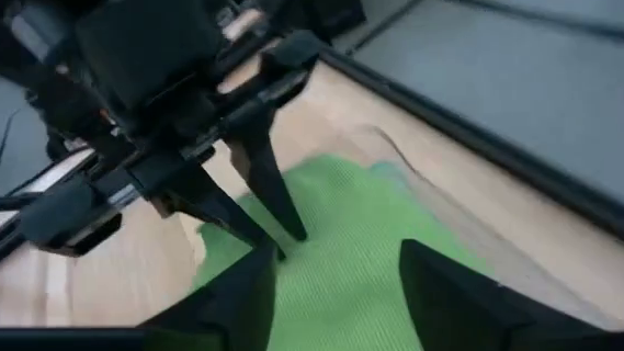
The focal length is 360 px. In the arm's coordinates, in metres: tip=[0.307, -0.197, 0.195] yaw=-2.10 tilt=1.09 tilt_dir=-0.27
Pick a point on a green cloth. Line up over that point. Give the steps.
Green cloth: pixel (343, 341)
Going straight down, the gripper lands at: (406, 336)
Gap right in the image ~ -0.032 m
Gap up in the image ~ 0.002 m
Image right, in the arm's axes = (cos(yaw), sin(yaw)) = (cos(-2.10), sin(-2.10)) = (-0.505, -0.863)
Image up, in the arm's axes = (-sin(yaw), cos(yaw)) = (0.863, -0.505)
Move = gap right * image right + gap up * image up = -0.032 * (-0.505, -0.863) + 0.002 * (0.863, -0.505) = (0.018, 0.027) m
New position = tip + move = (0.307, -0.197) + (0.018, 0.027) = (0.325, -0.170) m
Distance to move = sqrt(0.018**2 + 0.027**2) = 0.032 m
Lined up before moving (within 0.02 m)? 0.032 >= 0.02, so no
